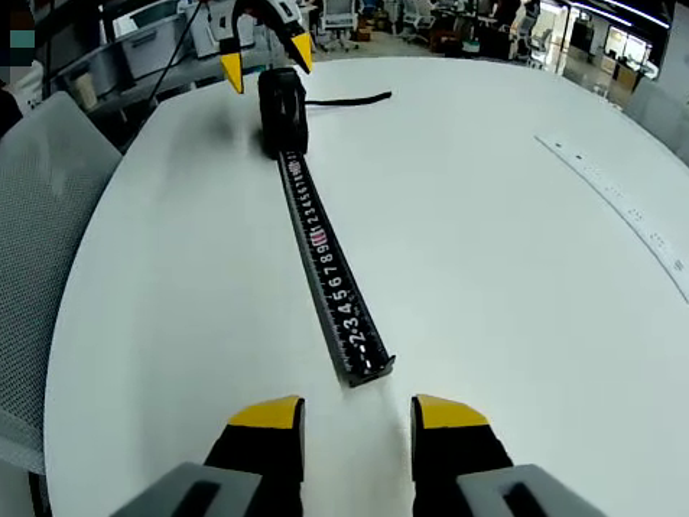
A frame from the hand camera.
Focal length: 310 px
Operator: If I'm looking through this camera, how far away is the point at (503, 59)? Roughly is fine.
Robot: 365 centimetres
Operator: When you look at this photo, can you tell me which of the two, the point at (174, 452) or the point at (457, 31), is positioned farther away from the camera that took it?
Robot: The point at (457, 31)
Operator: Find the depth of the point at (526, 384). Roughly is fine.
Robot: 14 centimetres
